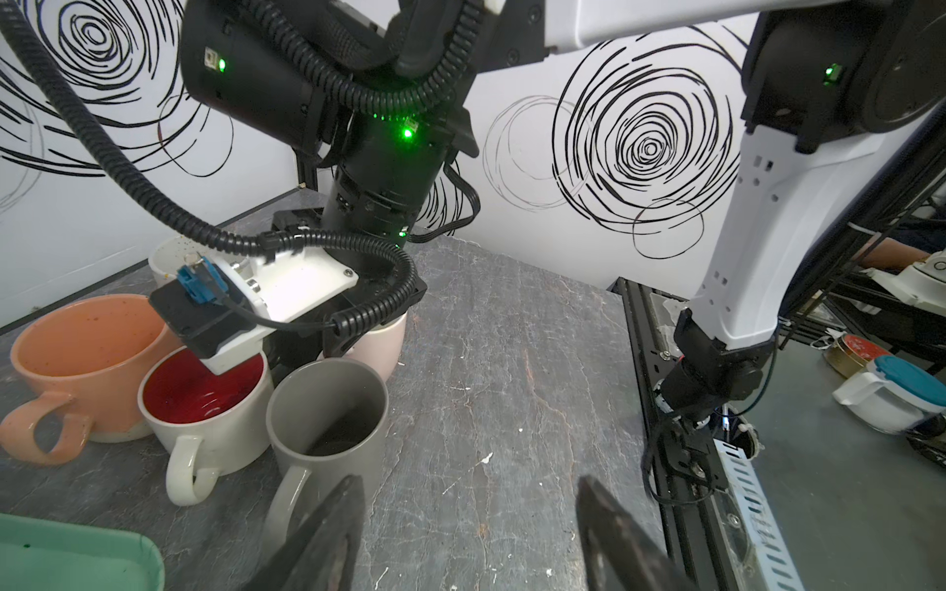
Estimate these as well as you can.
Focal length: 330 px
Dragging a cursor across the photo from the right edge to the left edge, which would it pass first, the grey mug @ (326, 411) or the orange mug @ (86, 351)?
Answer:
the grey mug
In the camera view, does sliding the orange mug @ (86, 351) toward the grey mug @ (326, 411) mean moving it left or right?
Answer:
right
